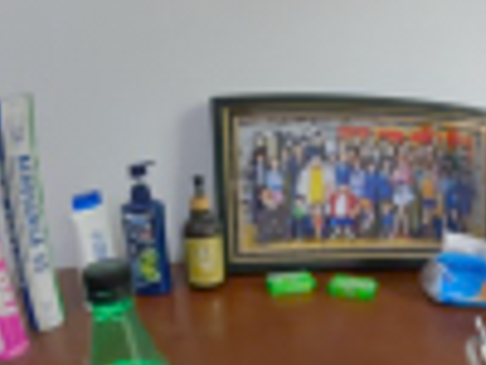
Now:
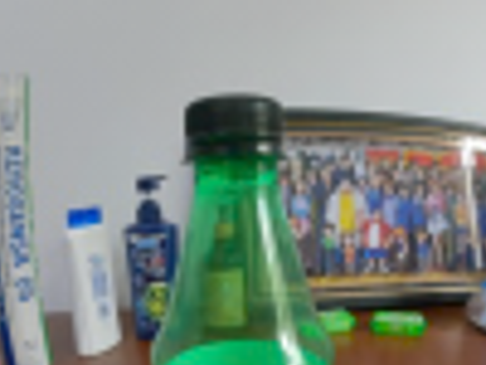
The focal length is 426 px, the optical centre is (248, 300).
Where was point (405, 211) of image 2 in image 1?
[372, 185]
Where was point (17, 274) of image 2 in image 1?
[33, 253]
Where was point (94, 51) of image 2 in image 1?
[92, 42]
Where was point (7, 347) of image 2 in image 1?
[28, 308]
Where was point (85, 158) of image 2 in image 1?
[89, 138]
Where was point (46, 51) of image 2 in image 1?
[49, 43]
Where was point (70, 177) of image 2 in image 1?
[77, 155]
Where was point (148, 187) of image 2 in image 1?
[139, 173]
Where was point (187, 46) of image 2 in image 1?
[174, 35]
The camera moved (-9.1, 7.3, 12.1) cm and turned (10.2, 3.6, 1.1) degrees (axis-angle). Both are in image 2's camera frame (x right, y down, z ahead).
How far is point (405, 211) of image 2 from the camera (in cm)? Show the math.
In image 1: (372, 185)
Lens distortion: too large to triangulate
Depth by eye ≈ 72.3 cm
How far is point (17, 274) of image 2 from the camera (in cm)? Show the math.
In image 1: (33, 253)
Lens distortion: too large to triangulate
Depth by eye ≈ 47.4 cm
